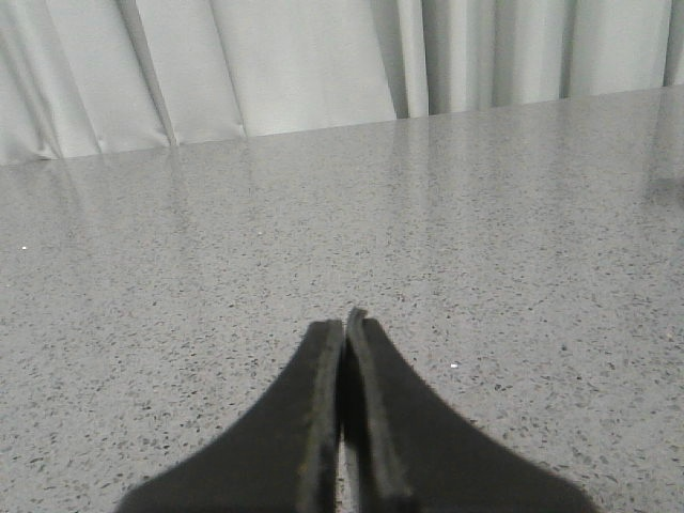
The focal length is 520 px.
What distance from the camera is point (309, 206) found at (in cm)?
42.8

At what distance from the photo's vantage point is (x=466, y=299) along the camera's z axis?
10.98 inches

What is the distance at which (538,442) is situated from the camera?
0.190m

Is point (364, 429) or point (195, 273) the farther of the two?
point (195, 273)

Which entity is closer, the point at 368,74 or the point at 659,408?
the point at 659,408

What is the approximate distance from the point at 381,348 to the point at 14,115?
0.692 m

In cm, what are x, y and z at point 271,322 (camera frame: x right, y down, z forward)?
(-3.8, 4.8, 27.9)

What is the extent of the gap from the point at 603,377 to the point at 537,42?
552 mm

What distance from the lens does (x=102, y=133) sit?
652 mm

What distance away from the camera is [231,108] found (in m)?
0.655

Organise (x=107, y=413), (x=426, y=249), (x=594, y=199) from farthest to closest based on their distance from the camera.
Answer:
(x=594, y=199) → (x=426, y=249) → (x=107, y=413)

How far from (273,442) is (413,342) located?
18.8 cm

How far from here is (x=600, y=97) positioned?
26.19 inches

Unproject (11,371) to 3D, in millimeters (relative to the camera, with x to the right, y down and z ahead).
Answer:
(-165, 69, 263)

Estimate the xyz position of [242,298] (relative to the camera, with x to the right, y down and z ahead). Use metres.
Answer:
(-0.059, 0.038, 0.304)

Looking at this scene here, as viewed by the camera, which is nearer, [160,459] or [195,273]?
[160,459]

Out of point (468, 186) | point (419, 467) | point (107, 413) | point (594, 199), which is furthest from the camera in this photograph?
point (468, 186)

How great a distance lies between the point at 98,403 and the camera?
0.234 m

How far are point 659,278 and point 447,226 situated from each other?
13.2cm

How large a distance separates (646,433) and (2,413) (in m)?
0.264

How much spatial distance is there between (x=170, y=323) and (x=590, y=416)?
0.684ft

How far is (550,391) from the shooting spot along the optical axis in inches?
8.35

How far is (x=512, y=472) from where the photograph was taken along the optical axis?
63 mm
